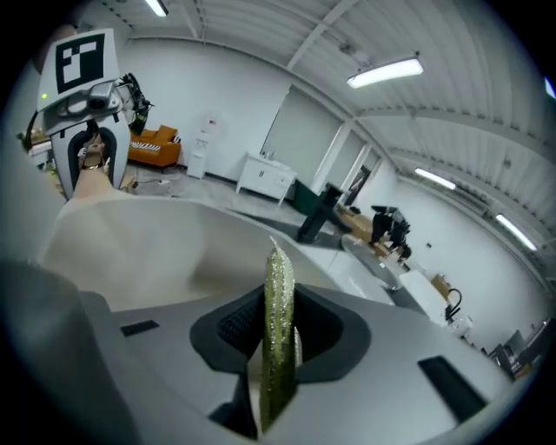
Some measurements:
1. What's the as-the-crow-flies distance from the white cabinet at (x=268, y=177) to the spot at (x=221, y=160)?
around 1.10 m
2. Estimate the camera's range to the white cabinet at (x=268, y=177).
around 2.60 m
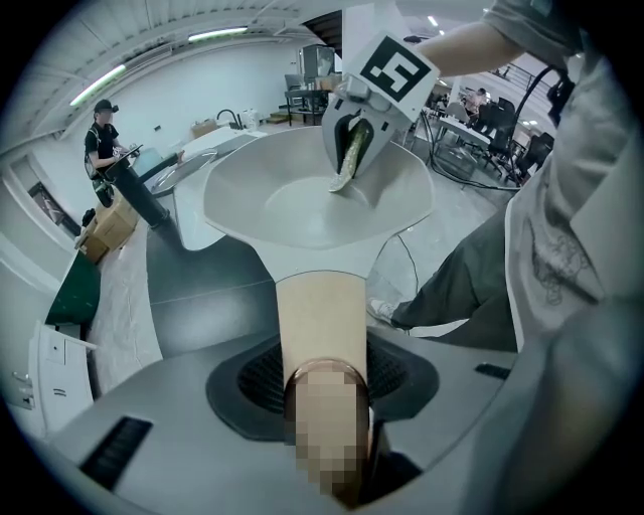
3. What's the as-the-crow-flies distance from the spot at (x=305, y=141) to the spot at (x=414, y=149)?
around 2.70 m
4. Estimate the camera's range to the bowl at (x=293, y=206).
around 0.26 m
